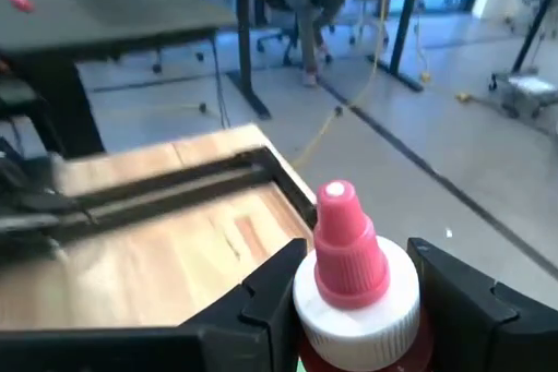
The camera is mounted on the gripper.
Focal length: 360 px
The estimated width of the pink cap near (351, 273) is 0.012m.
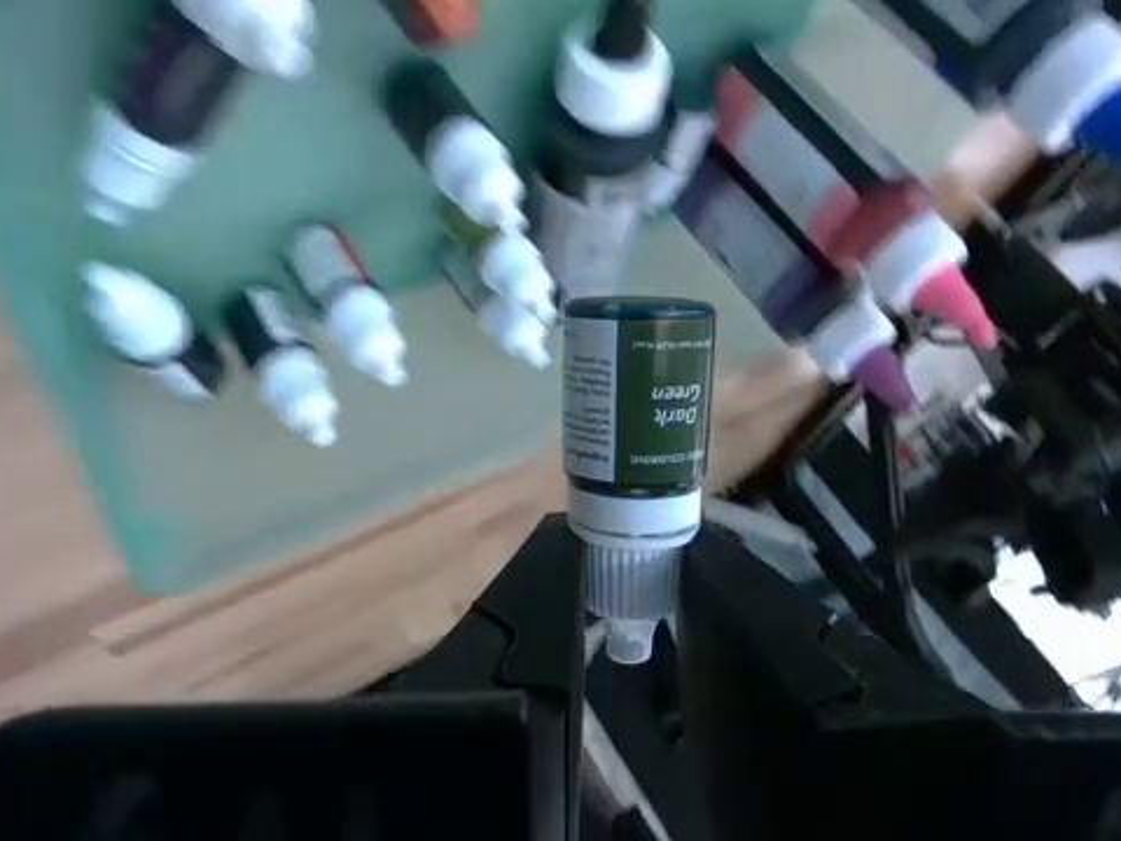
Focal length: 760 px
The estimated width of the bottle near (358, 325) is 0.019m.
